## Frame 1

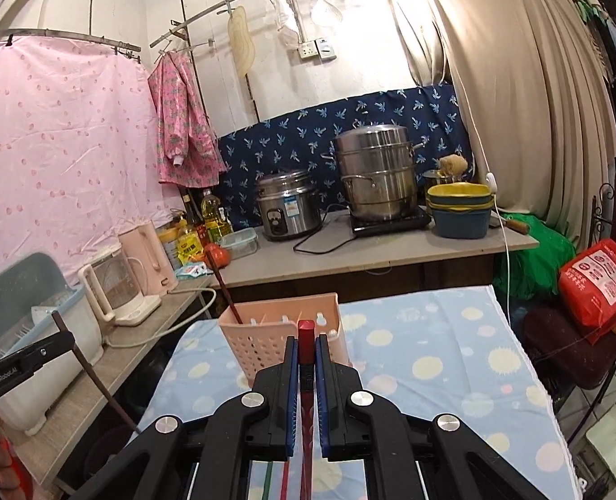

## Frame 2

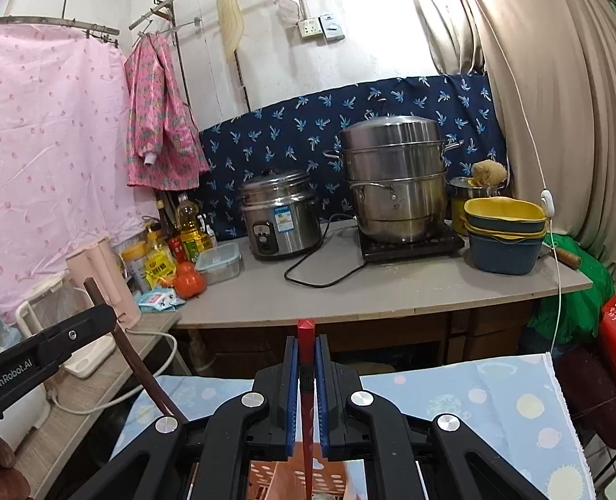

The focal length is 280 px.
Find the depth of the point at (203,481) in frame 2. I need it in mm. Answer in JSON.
{"result_mm": 38}
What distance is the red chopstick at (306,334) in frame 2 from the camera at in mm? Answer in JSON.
{"result_mm": 107}
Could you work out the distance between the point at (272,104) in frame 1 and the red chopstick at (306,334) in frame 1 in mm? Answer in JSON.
{"result_mm": 1431}
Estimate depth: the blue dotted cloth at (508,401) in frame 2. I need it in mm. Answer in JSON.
{"result_mm": 278}
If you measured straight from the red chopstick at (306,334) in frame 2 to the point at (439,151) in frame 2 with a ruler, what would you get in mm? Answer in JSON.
{"result_mm": 684}
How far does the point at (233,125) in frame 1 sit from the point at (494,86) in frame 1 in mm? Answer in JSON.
{"result_mm": 1270}
